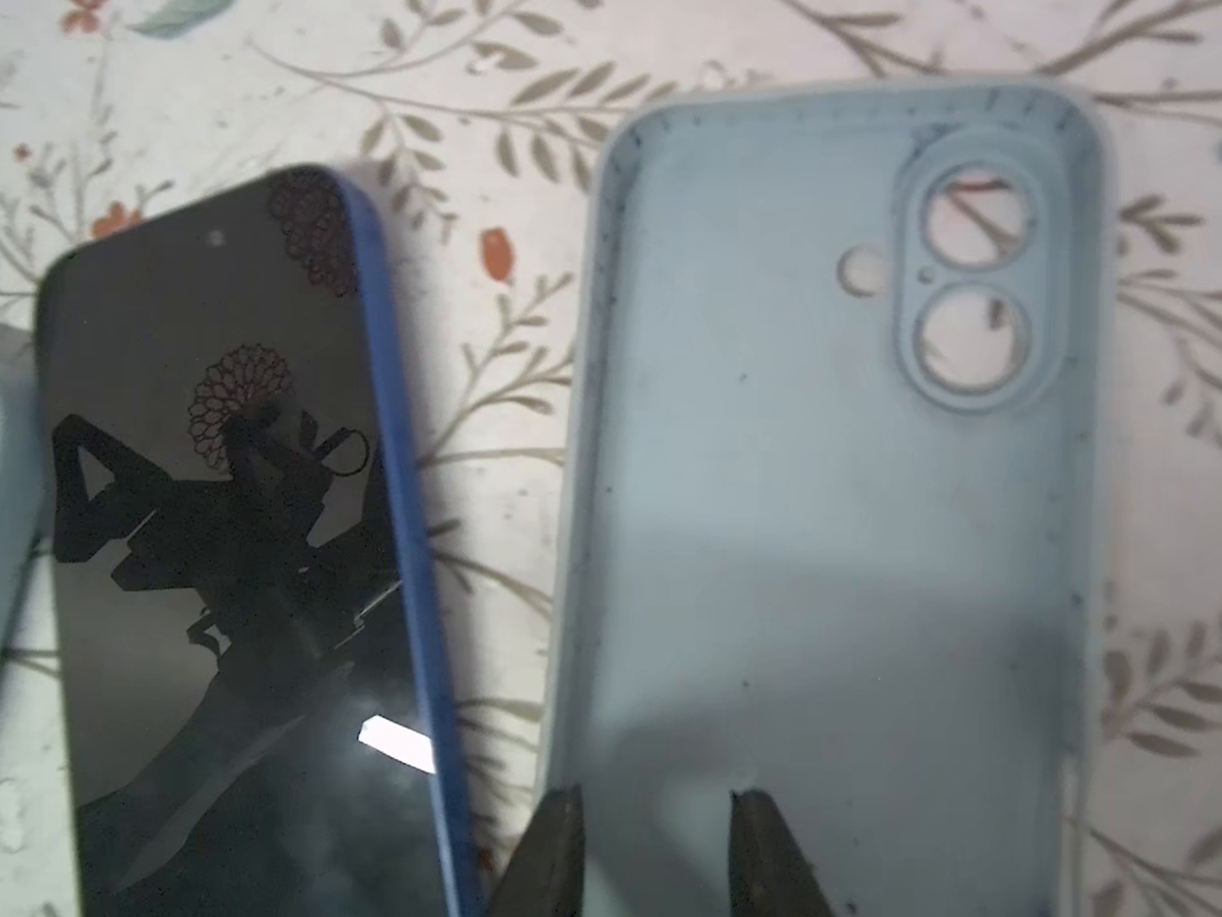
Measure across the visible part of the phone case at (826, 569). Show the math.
Physical size ≈ 7.9 cm
Edge pixels: (564, 560), (1099, 580)
Apparent size = √((1099 − 564)² + (580 − 560)²) = 535 px
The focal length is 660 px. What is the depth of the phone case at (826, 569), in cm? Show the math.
Distance from the camera = focal length × physical size / apparent size = 660 × 7.9 / 535 = 9.7 cm
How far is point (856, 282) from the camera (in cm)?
10.3
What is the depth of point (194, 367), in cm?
11.5
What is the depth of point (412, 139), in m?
0.122
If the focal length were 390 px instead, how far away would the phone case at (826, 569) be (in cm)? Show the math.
Distance from the camera = focal length × physical size / apparent size = 390 × 7.9 / 535 = 5.8 cm
